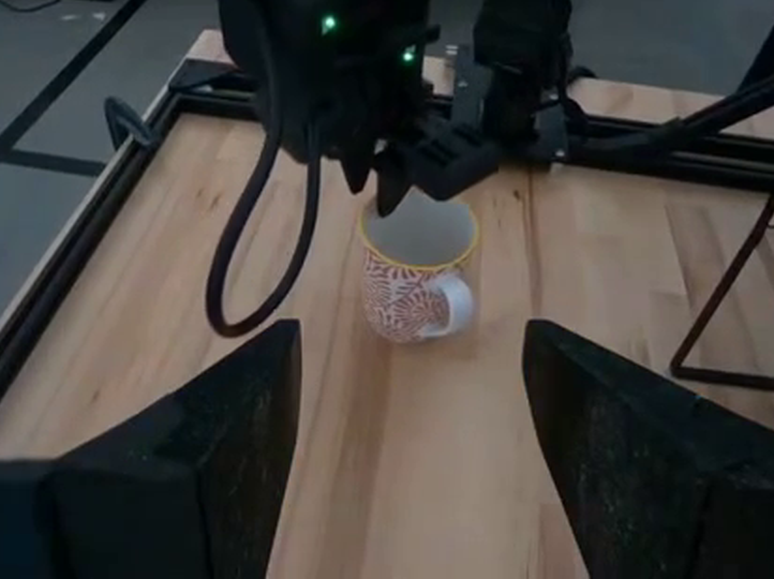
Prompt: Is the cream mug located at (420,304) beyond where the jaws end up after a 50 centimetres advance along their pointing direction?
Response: nope

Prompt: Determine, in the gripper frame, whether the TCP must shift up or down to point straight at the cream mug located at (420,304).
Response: down

